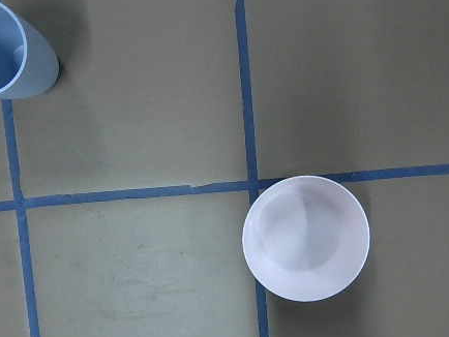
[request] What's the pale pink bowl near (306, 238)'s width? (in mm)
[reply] 121 mm
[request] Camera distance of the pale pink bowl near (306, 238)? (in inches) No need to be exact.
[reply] 19 in
